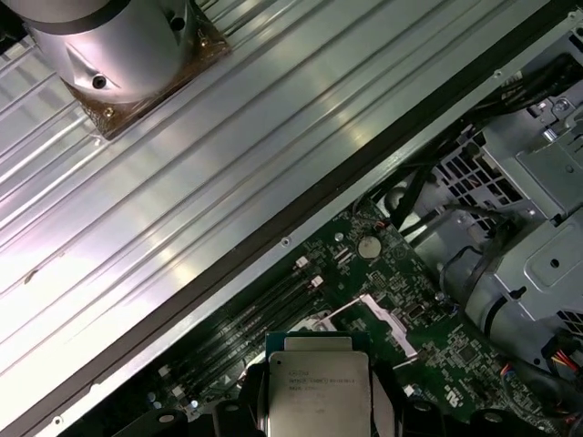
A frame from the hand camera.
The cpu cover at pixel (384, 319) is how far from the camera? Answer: 12.3 inches
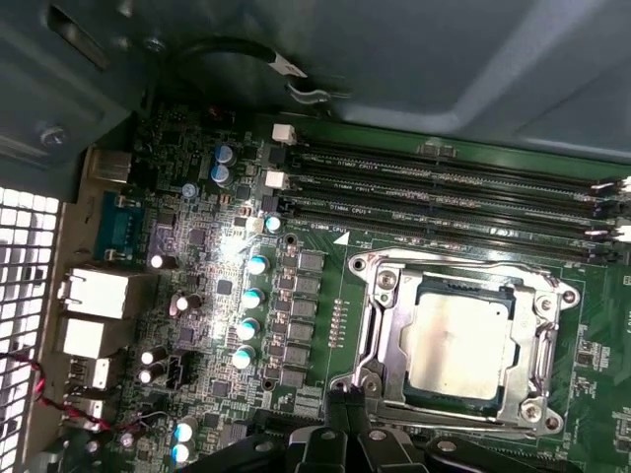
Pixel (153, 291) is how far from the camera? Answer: 7.0 inches
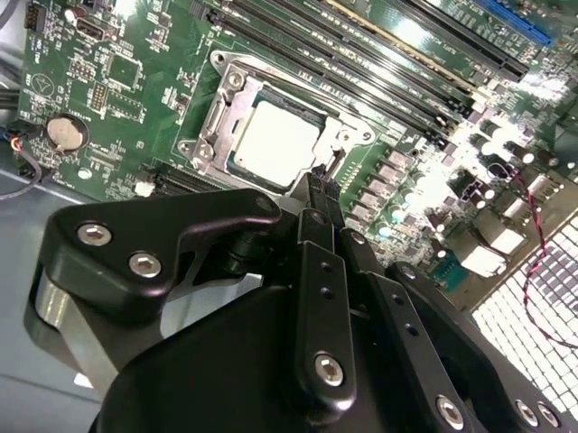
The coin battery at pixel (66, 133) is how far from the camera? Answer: 8.2 inches
